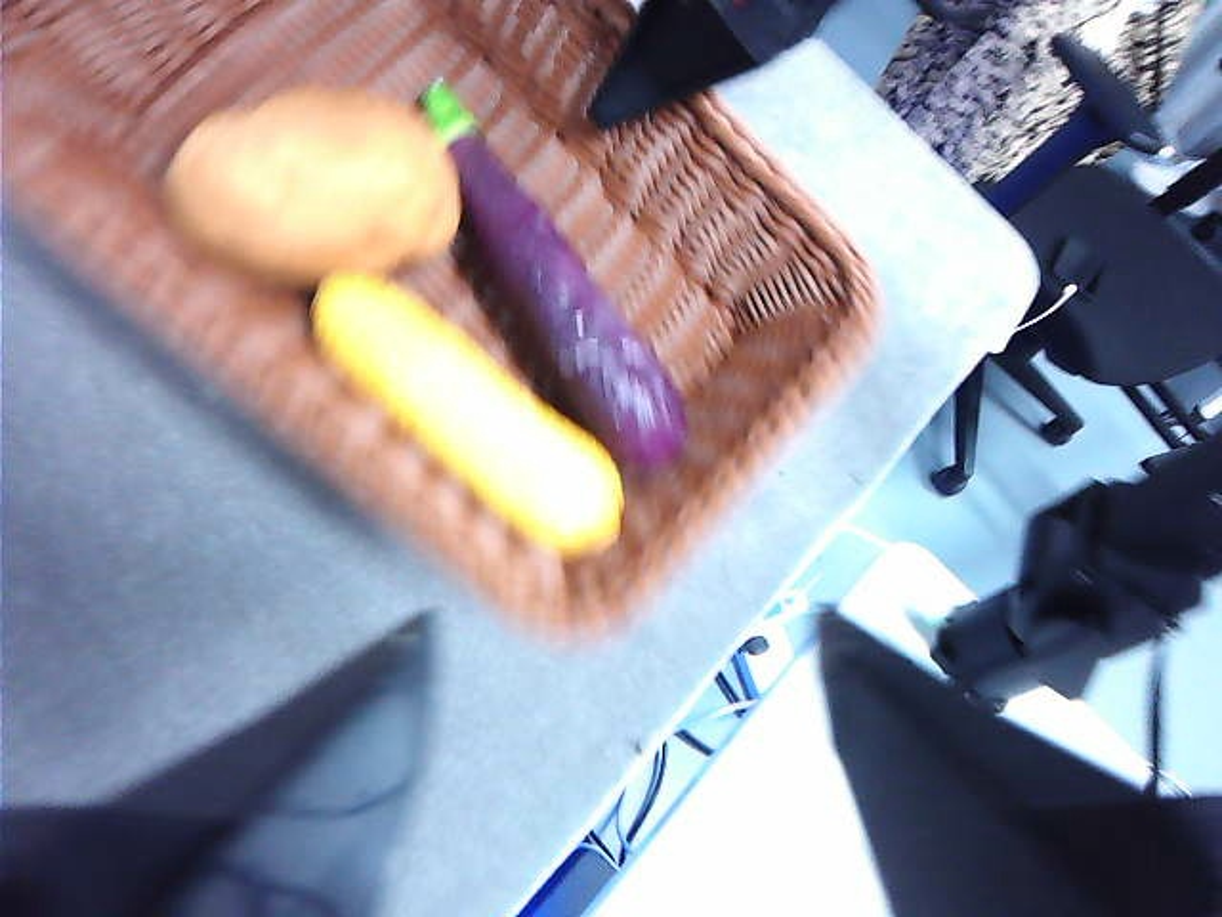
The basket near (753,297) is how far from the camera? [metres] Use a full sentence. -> The range from the camera to the basket near (753,297) is 0.379 metres.
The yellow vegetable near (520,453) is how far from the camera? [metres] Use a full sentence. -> The range from the camera to the yellow vegetable near (520,453) is 0.302 metres.
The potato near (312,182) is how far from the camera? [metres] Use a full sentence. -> The range from the camera to the potato near (312,182) is 0.285 metres.
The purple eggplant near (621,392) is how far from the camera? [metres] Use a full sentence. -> The range from the camera to the purple eggplant near (621,392) is 0.319 metres.
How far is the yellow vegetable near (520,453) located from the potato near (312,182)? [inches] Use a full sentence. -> A straight line from the yellow vegetable near (520,453) to the potato near (312,182) would be 4.4 inches long.
